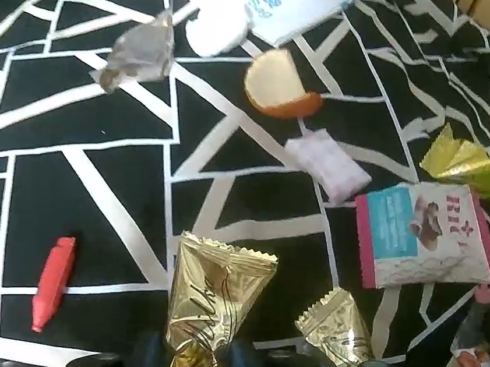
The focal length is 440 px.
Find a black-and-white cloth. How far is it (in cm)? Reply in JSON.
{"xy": [83, 191], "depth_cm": 22.0}
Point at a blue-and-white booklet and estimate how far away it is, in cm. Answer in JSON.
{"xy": [301, 2], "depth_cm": 31.5}
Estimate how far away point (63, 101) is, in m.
0.249
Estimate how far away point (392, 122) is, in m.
0.258
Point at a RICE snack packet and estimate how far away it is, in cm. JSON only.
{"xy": [423, 235], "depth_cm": 20.0}
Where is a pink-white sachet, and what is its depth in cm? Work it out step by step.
Pixel: (327, 162)
Opposite edges: (302, 134), (354, 196)
Span in pixels = √((354 - 302)² + (196 - 134)²) = 81 px
Physical span ≈ 4.4 cm
Distance = focal length · physical span / span in pixels = 440 · 4.4 / 81 = 23.9 cm
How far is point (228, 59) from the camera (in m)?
0.272
